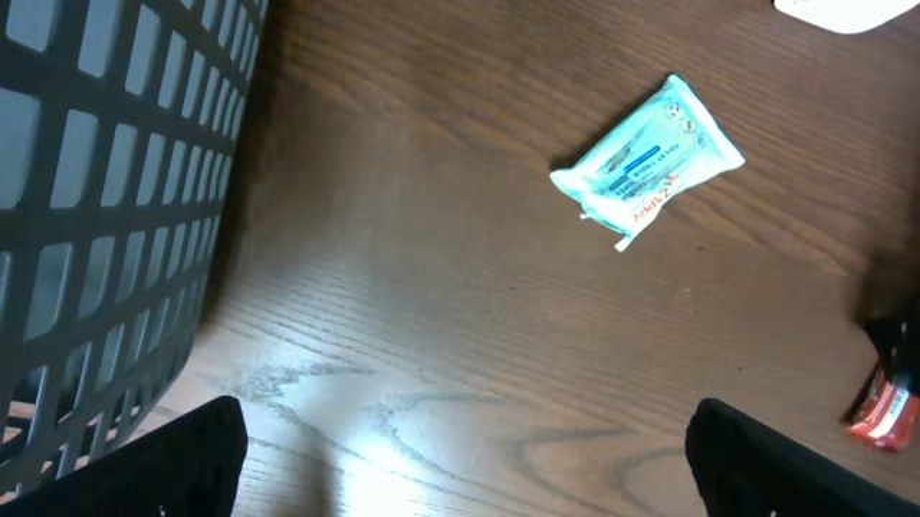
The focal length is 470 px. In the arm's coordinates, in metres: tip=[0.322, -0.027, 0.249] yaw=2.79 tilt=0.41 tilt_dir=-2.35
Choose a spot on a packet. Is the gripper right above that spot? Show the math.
Packet: pixel (666, 150)
Where the gripper would land: (399, 274)
Offset right in the picture ≈ 0.193 m
Offset up in the picture ≈ 0.093 m
Picture right, in the arm's axes = (cos(yaw), sin(yaw)) = (cos(2.79), sin(2.79)) = (-0.939, 0.344)
Picture up, in the arm's axes = (-sin(yaw), cos(yaw)) = (-0.344, -0.939)
Move = offset right · picture right + offset up · picture up = 0.193 · (-0.939, 0.344) + 0.093 · (-0.344, -0.939) = (-0.213, -0.021) m
New position = tip + move = (0.322, -0.027) + (-0.213, -0.021) = (0.109, -0.048) m
Distance to move = √((-0.213)² + (-0.021)²) = 0.214 m
Lined up (within 0.02 m)? 0.214 ≥ 0.02, so no
